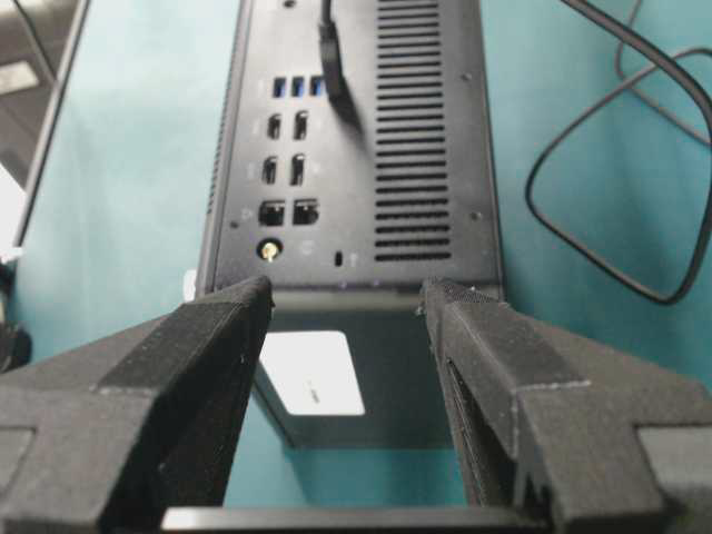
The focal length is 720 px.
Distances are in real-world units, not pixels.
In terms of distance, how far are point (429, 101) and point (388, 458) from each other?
214 millimetres

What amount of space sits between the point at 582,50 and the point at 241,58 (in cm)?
32.2

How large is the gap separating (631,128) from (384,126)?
0.910 ft

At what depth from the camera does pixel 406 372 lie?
328 millimetres

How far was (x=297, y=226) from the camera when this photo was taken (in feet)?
0.95

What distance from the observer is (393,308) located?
0.28m

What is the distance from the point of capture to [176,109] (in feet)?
1.78

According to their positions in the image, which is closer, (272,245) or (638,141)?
(272,245)

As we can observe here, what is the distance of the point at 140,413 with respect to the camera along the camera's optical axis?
8.0cm

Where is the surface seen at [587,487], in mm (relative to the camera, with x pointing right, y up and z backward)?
(23, -20, -70)

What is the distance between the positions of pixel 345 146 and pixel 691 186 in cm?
29.5

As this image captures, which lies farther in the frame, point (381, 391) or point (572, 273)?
point (572, 273)

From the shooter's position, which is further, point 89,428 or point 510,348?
point 510,348

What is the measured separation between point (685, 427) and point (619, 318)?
38.4 cm

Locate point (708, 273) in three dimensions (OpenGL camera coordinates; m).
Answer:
(0.223, 0.003, -0.451)

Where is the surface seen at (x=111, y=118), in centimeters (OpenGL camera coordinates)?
(-17.9, 12.0, -54.2)

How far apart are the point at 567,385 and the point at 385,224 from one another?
0.20 metres

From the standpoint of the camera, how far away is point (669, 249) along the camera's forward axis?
0.46 meters

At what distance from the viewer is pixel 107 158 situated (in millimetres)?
524

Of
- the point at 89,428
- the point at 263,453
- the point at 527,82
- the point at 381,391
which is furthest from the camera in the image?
the point at 527,82

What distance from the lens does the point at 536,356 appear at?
0.10 m

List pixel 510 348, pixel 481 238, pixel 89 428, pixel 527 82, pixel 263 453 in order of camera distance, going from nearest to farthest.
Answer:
pixel 89 428 < pixel 510 348 < pixel 481 238 < pixel 263 453 < pixel 527 82

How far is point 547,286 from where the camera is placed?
453mm
